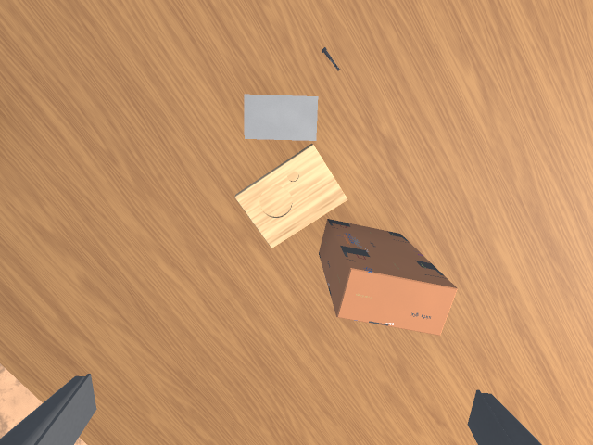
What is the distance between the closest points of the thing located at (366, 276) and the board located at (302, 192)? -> 1 cm.
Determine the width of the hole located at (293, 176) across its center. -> 1 cm.
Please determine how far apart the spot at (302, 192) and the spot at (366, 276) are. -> 13 cm.
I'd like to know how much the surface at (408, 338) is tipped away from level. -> 0°.
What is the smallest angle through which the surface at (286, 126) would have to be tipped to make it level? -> 0°.
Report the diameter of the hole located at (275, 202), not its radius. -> 3 cm.
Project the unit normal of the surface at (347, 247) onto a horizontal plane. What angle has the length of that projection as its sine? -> 90°.
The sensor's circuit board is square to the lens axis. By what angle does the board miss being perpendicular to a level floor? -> 74°.
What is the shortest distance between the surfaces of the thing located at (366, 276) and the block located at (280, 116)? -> 8 cm.
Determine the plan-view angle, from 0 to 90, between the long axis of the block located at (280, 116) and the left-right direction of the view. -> 2°.
